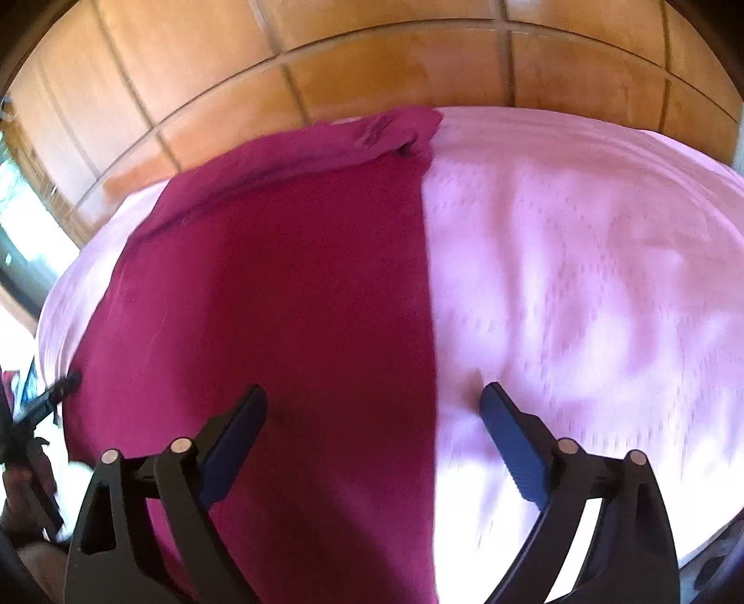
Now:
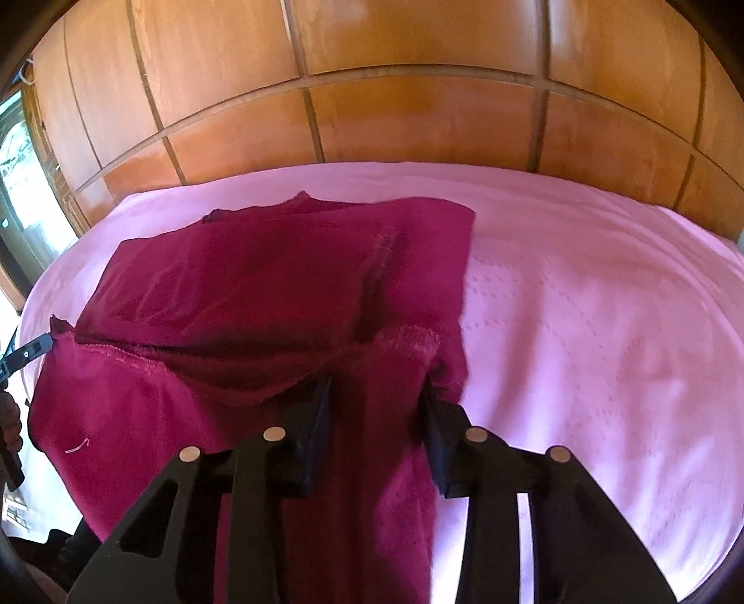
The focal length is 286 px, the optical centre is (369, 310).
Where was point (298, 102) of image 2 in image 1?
[278, 78]
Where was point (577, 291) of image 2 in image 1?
[552, 177]
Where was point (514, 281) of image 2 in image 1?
[487, 173]
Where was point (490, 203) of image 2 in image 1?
[465, 129]
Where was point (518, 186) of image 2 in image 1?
[493, 117]
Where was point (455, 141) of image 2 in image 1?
[430, 90]
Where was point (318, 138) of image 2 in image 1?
[302, 108]
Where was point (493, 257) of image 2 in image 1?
[465, 158]
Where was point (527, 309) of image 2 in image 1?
[501, 190]
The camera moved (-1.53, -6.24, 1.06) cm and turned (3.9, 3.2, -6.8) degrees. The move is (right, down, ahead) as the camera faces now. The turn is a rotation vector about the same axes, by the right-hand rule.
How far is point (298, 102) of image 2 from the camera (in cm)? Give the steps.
Same point in image 1: (278, 78)
Lens distortion: too large to triangulate
Depth ~ 39.9 cm
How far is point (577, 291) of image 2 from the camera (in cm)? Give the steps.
Same point in image 1: (552, 177)
Lens distortion: too large to triangulate
Depth ~ 18.3 cm
